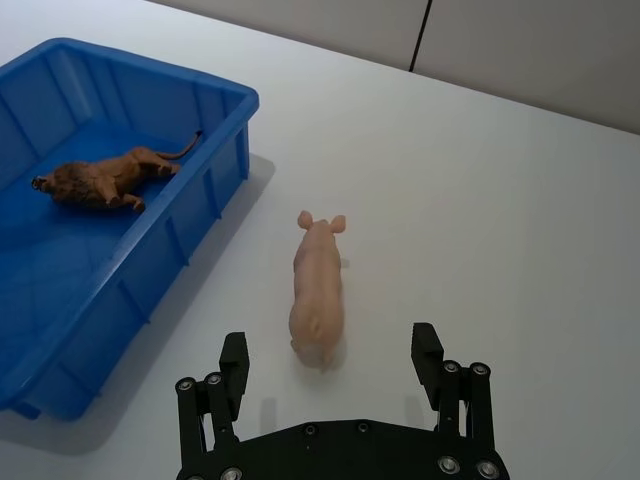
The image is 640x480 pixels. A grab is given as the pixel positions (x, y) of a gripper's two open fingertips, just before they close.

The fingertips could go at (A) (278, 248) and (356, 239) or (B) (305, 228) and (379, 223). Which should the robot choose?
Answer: A

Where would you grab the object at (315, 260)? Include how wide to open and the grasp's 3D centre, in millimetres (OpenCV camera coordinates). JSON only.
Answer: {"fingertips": [[274, 284], [353, 292]], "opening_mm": 50, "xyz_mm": [-2, 30, 248]}

